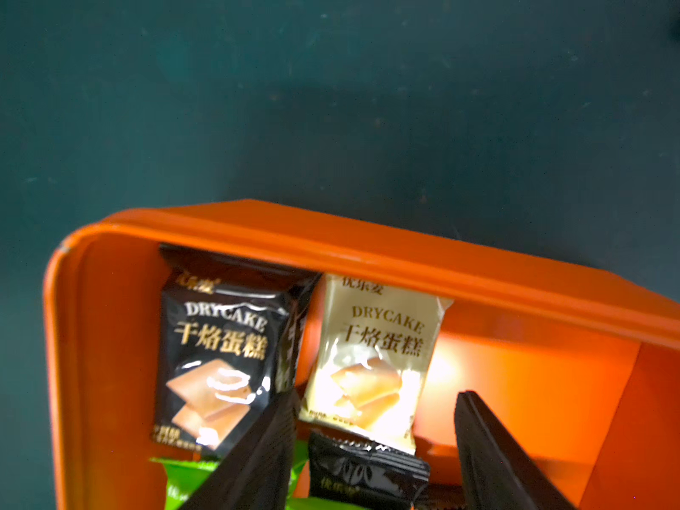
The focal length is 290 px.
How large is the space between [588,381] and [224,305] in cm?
14.8

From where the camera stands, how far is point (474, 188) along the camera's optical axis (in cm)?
10.8

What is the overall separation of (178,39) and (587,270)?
18.1 cm

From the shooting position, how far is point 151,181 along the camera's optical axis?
0.136 metres

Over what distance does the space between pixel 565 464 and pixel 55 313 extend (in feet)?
0.627

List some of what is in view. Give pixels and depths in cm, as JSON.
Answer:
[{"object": "pale yellow packet", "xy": [375, 352], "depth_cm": 10.9}, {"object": "small black packet", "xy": [363, 472], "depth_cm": 11.8}]

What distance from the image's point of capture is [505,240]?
0.110 metres

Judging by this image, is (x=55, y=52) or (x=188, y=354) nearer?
(x=188, y=354)

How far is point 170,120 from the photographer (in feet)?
0.423

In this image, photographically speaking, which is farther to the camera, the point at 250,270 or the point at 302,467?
the point at 302,467

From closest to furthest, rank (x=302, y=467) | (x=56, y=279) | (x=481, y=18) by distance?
1. (x=56, y=279)
2. (x=481, y=18)
3. (x=302, y=467)

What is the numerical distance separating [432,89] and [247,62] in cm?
7.5

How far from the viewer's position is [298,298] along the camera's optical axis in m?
0.104

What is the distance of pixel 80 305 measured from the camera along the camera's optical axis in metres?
0.083

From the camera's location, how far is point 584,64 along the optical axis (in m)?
0.095

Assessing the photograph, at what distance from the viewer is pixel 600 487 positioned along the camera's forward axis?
4.44 inches

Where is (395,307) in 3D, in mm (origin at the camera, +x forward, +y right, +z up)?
(105, 21, -18)

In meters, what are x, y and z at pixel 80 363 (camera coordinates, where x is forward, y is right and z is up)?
(0.086, -0.072, -0.028)
